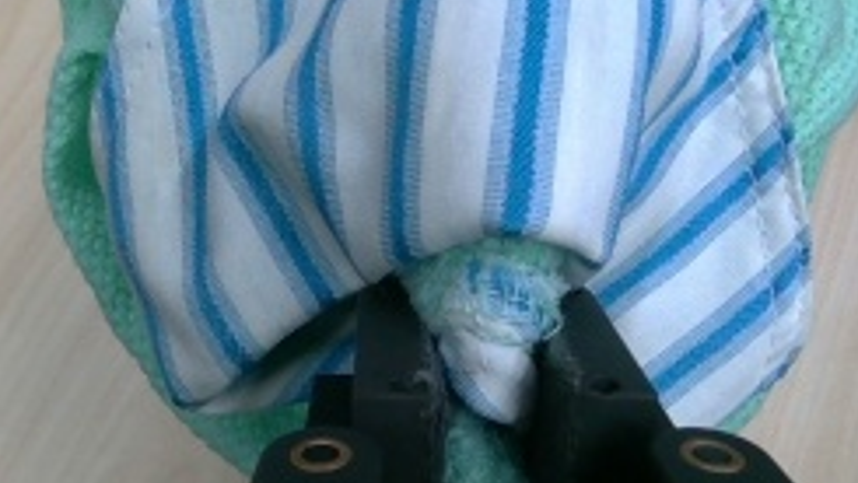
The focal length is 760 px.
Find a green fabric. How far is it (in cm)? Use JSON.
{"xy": [817, 15], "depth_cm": 9.8}
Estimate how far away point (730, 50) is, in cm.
9.1
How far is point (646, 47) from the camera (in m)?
0.08
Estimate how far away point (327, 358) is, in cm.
10.8
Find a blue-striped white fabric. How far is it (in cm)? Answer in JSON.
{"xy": [443, 54], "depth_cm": 7.9}
